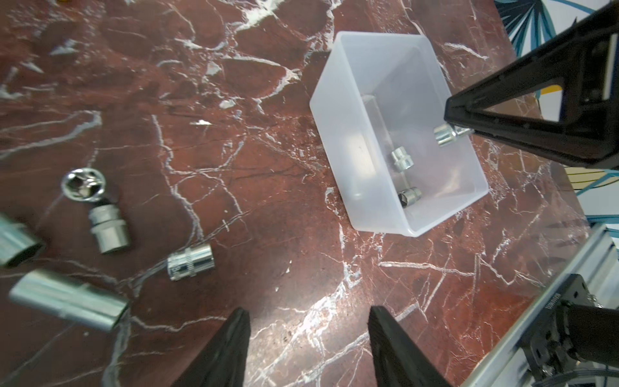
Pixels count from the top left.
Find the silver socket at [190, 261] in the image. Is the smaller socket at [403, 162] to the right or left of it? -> Right
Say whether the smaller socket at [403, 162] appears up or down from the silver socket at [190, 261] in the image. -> Up
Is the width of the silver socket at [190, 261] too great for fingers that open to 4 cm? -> Nope
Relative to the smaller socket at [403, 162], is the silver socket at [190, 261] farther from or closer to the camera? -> Closer
